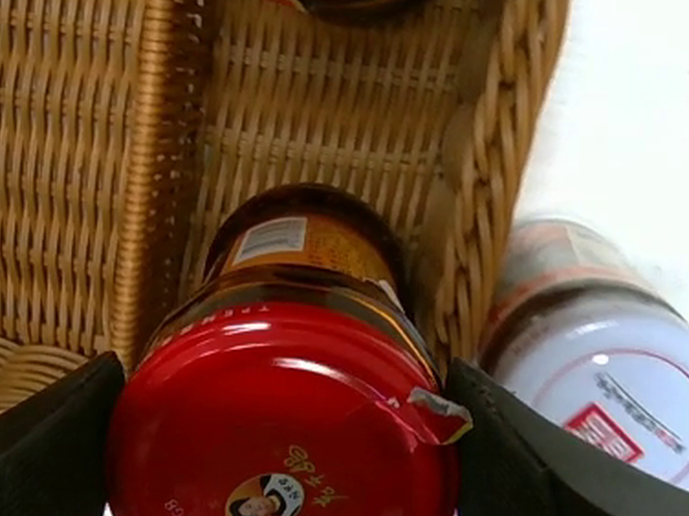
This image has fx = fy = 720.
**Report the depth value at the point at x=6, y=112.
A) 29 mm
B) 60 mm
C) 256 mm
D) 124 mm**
C)

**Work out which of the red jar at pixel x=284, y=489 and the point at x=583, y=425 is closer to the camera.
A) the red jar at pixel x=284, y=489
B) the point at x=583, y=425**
A)

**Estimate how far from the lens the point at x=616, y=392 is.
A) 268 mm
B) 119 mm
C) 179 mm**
C)

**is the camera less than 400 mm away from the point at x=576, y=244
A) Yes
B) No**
A)

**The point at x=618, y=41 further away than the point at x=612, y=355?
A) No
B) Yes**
B)

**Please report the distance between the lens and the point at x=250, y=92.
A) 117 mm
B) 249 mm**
B)

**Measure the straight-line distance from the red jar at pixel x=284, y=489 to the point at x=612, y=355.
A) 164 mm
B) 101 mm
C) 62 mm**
B)

